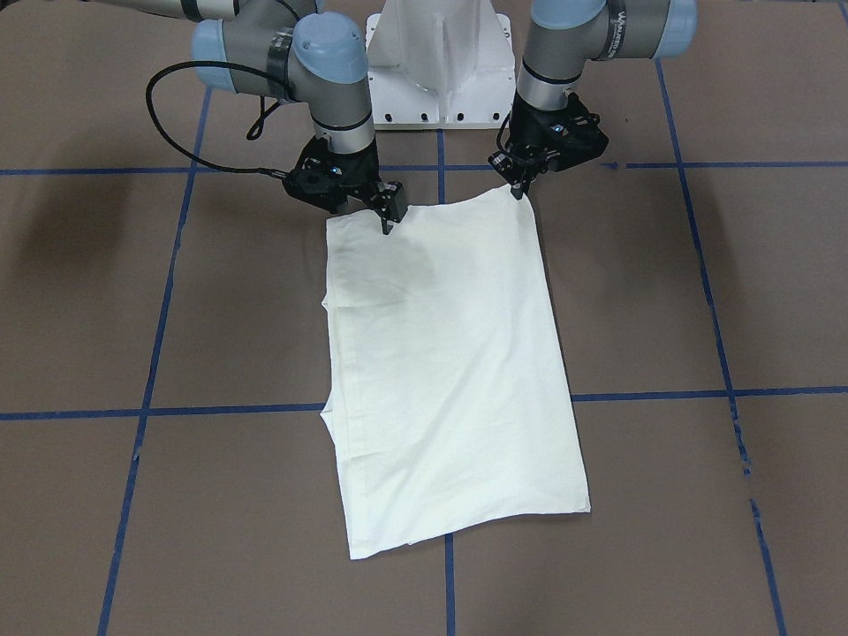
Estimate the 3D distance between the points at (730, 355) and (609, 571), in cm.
35.5
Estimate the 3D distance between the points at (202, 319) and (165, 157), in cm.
30.2
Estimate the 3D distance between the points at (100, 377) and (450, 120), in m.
0.65
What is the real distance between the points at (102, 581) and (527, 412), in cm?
55.3
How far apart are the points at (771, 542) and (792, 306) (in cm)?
35.1
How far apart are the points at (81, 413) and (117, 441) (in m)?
0.07
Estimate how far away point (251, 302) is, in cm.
88.3
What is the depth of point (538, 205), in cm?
96.2
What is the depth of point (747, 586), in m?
0.75
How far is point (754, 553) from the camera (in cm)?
76.5
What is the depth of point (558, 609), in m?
0.73
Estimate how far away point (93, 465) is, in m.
0.78
